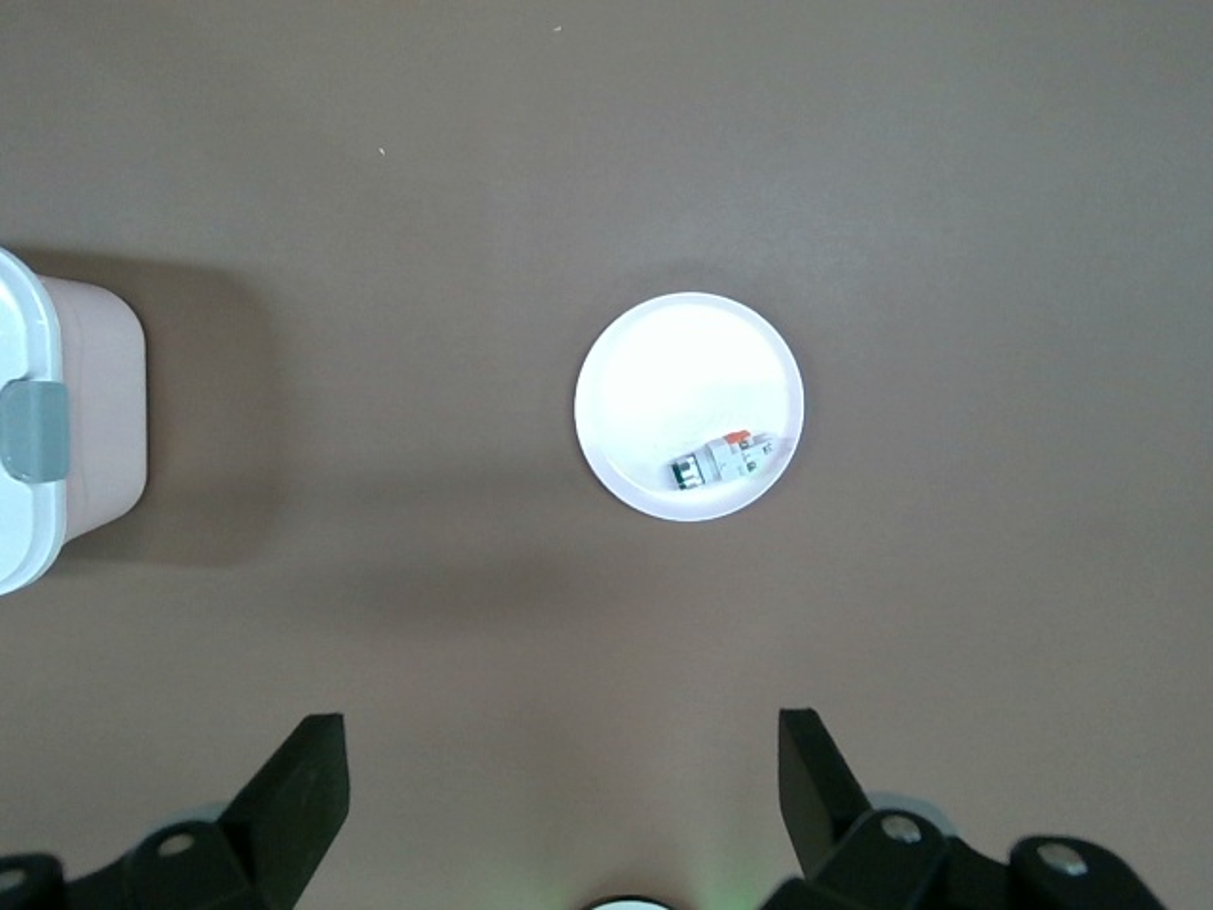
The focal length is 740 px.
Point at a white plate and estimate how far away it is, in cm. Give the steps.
Position in the image: (654, 370)
Edges: (608, 488), (770, 326)
Apparent span = sqrt((770 - 608)^2 + (488 - 326)^2) = 229 px
Physical span ≈ 18.5 cm
Distance from the camera = focal length * physical span / apparent span = 740 * 18.5 / 229 = 59.8 cm
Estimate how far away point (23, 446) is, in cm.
46.3
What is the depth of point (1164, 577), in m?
0.62
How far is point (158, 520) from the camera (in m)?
0.64
